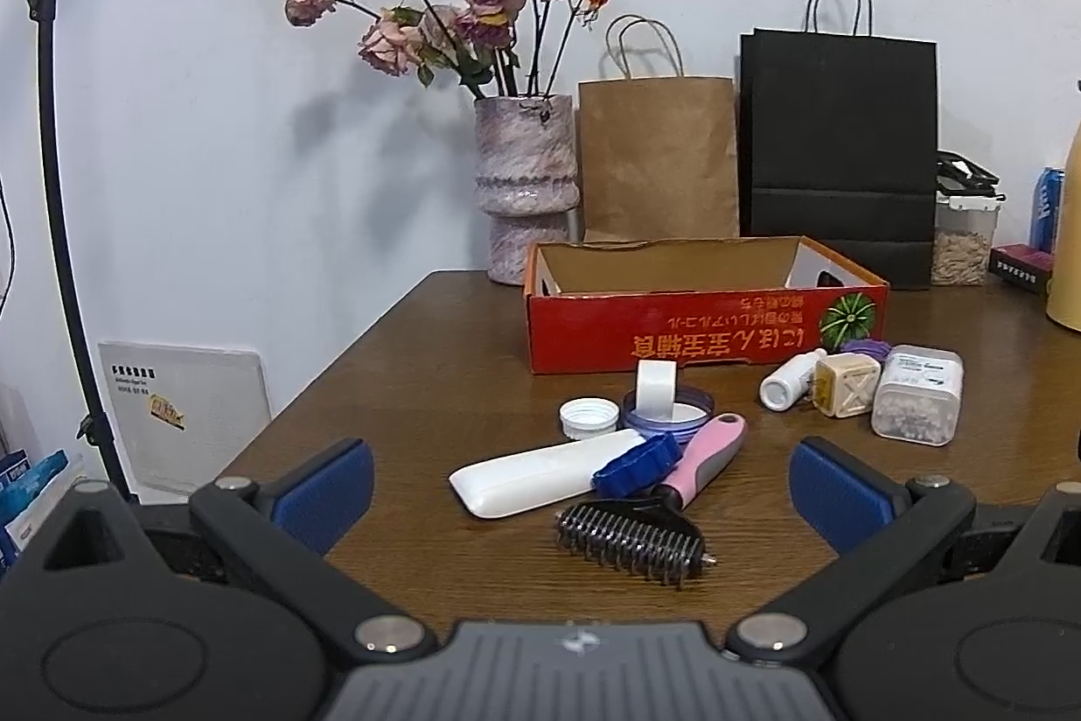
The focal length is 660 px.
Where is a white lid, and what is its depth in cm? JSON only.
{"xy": [589, 416], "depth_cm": 45.5}
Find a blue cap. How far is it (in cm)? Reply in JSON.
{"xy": [636, 465], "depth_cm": 35.5}
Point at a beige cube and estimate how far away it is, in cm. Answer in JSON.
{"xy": [846, 386], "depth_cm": 45.9}
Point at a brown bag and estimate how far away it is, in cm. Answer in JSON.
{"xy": [658, 158], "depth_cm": 83.8}
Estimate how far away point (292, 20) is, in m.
0.73
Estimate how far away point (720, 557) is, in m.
0.32
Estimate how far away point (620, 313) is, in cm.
55.0
